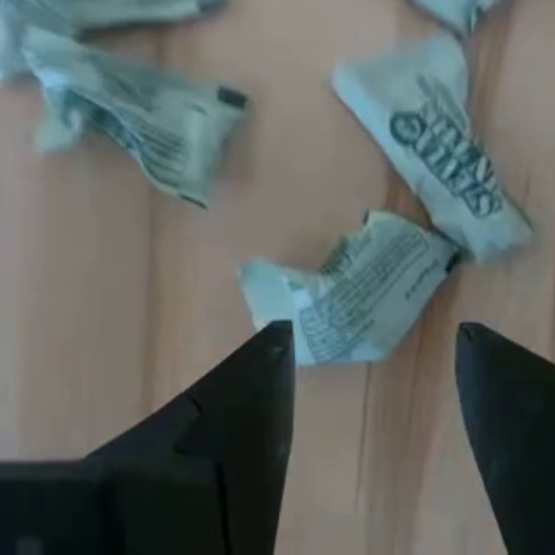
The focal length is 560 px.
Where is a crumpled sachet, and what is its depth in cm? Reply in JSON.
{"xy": [347, 292], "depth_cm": 12.8}
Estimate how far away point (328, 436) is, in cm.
14.2
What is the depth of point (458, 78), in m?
0.129
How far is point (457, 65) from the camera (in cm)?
12.9
